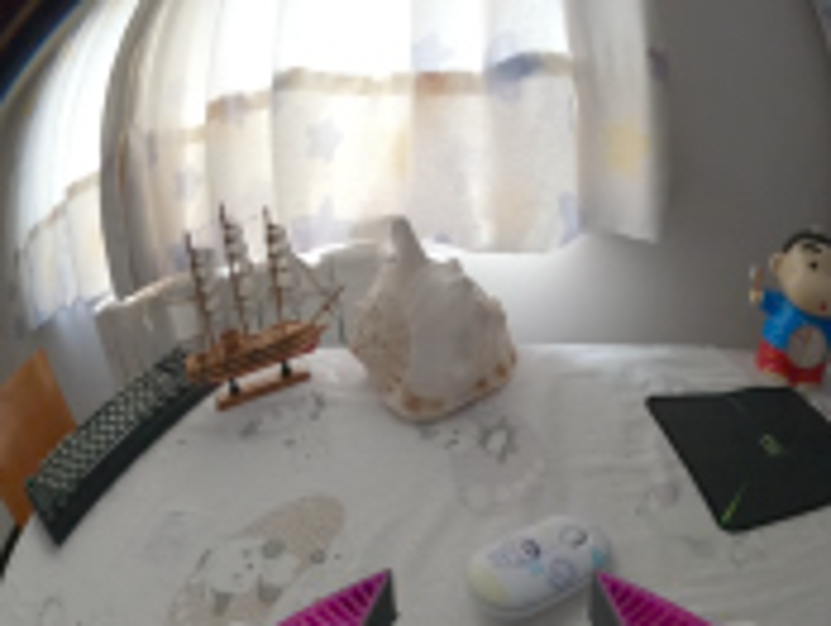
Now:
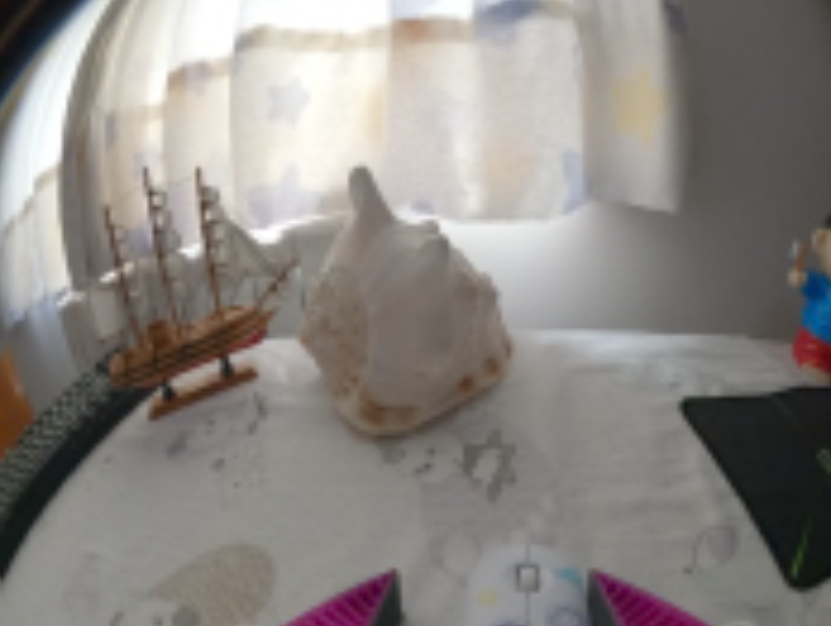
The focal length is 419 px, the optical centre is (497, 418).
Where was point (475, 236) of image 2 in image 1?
[486, 264]
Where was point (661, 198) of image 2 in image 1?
[644, 229]
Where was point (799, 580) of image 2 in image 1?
[730, 524]
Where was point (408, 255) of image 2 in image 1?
[440, 289]
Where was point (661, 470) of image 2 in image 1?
[625, 446]
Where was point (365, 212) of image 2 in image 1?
[405, 254]
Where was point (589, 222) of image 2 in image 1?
[583, 251]
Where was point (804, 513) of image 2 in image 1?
[740, 480]
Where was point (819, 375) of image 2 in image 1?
[776, 377]
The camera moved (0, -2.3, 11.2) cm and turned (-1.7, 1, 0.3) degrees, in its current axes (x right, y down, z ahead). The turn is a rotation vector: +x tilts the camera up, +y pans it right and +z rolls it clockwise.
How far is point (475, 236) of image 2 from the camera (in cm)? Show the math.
In image 1: (486, 264)
Lens distortion: too large to triangulate
Depth by eye ~ 61.8 cm
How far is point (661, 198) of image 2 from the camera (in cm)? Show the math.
In image 1: (644, 229)
Lens distortion: too large to triangulate
Depth by eye ~ 50.3 cm
